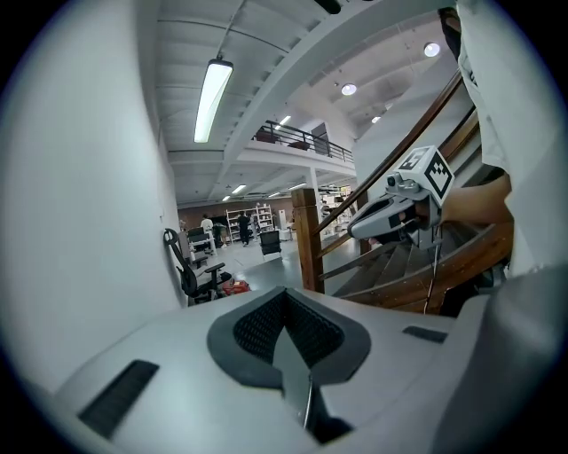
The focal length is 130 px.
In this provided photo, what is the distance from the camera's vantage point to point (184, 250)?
221.5cm

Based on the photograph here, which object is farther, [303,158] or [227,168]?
[303,158]

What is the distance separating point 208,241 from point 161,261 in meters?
4.473

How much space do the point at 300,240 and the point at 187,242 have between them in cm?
230.8

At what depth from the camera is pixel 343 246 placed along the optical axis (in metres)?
3.792

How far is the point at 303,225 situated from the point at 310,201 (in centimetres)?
21.9

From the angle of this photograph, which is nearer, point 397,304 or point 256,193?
point 397,304

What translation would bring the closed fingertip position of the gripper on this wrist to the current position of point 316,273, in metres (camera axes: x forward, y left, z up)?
(1.090, -0.298, -0.405)

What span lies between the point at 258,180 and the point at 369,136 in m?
3.959

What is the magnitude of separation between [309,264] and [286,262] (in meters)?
2.062

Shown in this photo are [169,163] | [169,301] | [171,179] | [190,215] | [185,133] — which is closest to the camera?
[169,301]

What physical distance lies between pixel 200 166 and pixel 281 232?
13.601ft

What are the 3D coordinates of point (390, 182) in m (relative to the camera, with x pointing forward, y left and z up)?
(0.196, -0.190, 0.077)

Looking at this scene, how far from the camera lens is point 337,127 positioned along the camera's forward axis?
212.07 inches

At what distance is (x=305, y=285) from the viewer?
1.290m

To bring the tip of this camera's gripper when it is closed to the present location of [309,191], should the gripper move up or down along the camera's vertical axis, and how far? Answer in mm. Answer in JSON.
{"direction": "up", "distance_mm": 351}

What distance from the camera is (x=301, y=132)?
13.214ft

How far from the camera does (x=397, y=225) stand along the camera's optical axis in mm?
165

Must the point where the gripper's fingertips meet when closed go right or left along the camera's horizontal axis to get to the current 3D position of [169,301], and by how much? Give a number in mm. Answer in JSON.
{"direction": "left", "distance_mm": 1038}

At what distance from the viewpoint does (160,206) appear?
126.8cm

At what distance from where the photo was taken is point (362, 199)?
2021 mm

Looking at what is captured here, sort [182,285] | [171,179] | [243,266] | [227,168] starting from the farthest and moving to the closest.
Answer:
1. [243,266]
2. [227,168]
3. [171,179]
4. [182,285]

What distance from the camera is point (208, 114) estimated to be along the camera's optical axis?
1023mm

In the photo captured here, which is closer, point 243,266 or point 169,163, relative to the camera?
point 169,163

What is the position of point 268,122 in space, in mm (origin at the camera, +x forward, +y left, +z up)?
(3265, 444, 2941)

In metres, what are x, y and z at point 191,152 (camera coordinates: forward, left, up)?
(2.182, 1.869, 1.461)

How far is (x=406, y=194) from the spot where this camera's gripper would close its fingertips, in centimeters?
21.6
